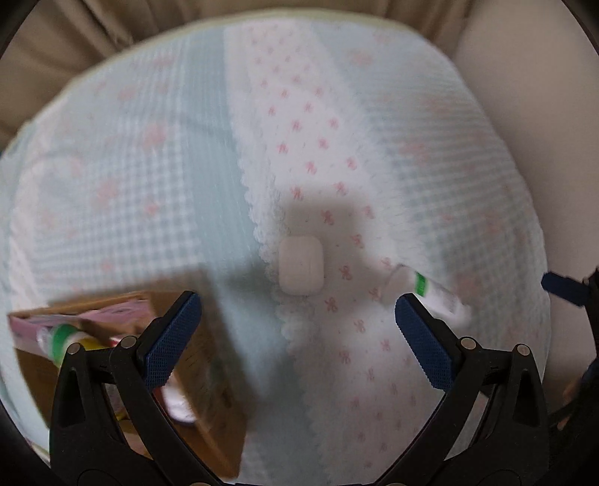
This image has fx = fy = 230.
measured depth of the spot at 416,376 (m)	0.199
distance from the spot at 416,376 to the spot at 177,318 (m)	0.254
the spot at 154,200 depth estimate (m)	0.231
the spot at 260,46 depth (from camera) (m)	0.300
